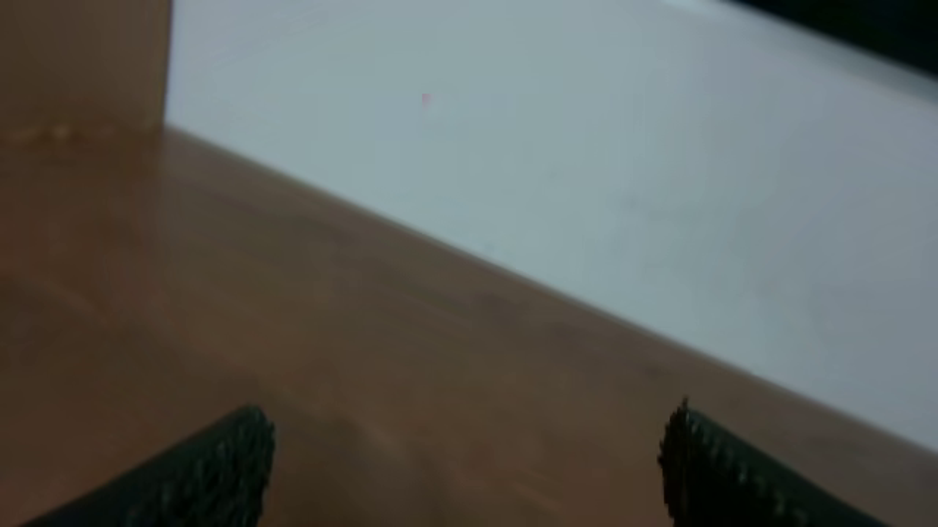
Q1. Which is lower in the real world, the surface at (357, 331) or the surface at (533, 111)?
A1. The surface at (357, 331)

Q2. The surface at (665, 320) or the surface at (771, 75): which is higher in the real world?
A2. The surface at (771, 75)

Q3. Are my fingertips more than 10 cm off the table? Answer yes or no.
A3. Yes

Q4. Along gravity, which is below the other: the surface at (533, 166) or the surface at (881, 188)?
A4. The surface at (533, 166)

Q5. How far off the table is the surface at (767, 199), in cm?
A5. 20.7 cm

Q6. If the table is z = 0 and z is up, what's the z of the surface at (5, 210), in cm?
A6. 0.0 cm

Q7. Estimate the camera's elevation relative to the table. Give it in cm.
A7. 25.7 cm

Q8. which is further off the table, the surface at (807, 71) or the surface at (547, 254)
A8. The surface at (807, 71)

